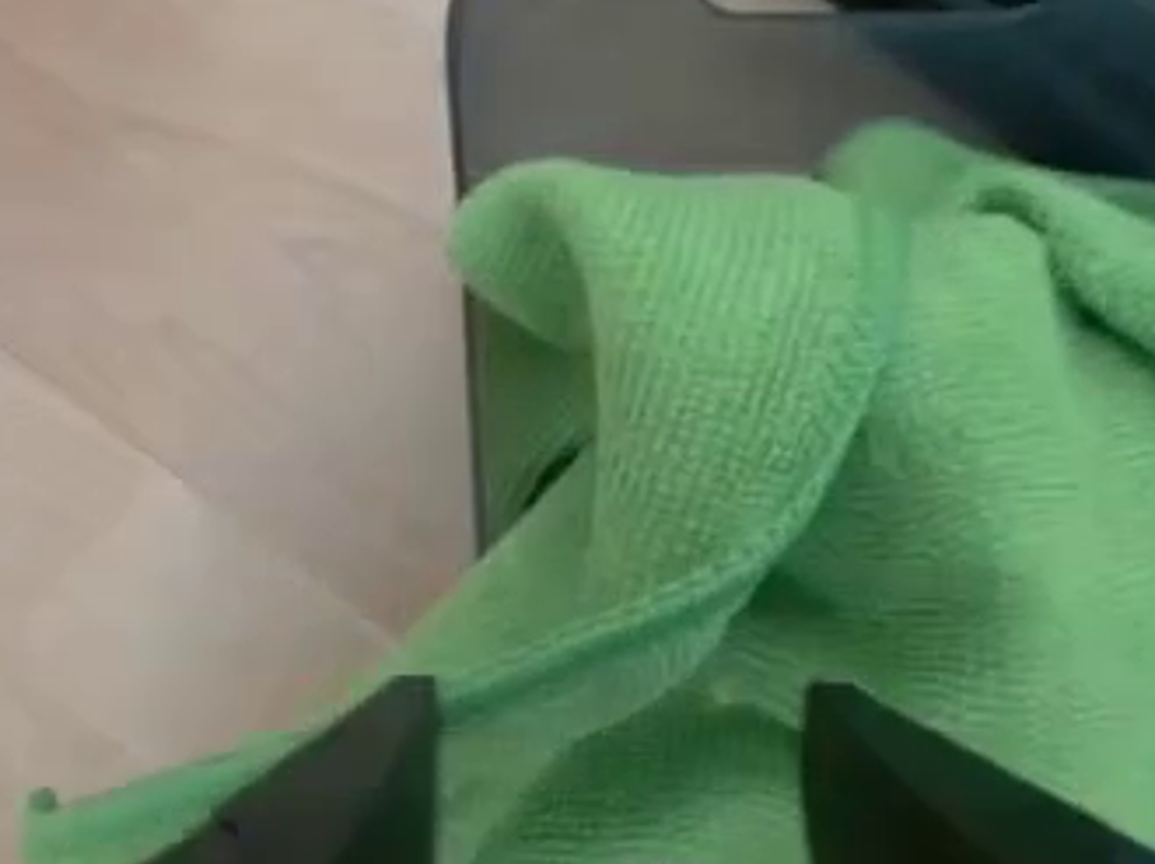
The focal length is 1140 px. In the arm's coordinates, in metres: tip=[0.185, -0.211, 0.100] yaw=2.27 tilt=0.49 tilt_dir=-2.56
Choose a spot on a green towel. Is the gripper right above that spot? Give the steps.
Green towel: pixel (1079, 557)
Where the gripper would land: (607, 711)
Offset right in the image ~ 0.061 m
Offset up in the image ~ 0.020 m
Image right, in the arm's axes = (cos(yaw), sin(yaw)) = (cos(2.27), sin(2.27)) = (-0.644, 0.765)
Image up, in the arm's axes = (-sin(yaw), cos(yaw)) = (-0.765, -0.644)
Move = offset right * image right + offset up * image up = 0.061 * (-0.644, 0.765) + 0.020 * (-0.765, -0.644) = (-0.055, 0.034) m
Target = tip + move = (0.185, -0.211) + (-0.055, 0.034) = (0.130, -0.177) m
Length of the move = sqrt((-0.055)**2 + 0.034**2) = 0.065 m
Lined up (within 0.02 m)? 0.065 >= 0.02, so no
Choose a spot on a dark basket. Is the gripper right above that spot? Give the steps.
Dark basket: pixel (589, 36)
Where the gripper would land: (607, 711)
Offset right in the image ~ 0.007 m
Offset up in the image ~ 0.130 m
Image right, in the arm's axes = (cos(yaw), sin(yaw)) = (cos(2.27), sin(2.27)) = (-0.644, 0.765)
Image up, in the arm's axes = (-sin(yaw), cos(yaw)) = (-0.765, -0.644)
Move = offset right * image right + offset up * image up = 0.007 * (-0.644, 0.765) + 0.130 * (-0.765, -0.644) = (-0.104, -0.078) m
Target = tip + move = (0.185, -0.211) + (-0.104, -0.078) = (0.081, -0.289) m
Length of the move = sqrt((-0.104)**2 + (-0.078)**2) = 0.130 m
Lined up (within 0.02 m)? 0.130 >= 0.02, so no
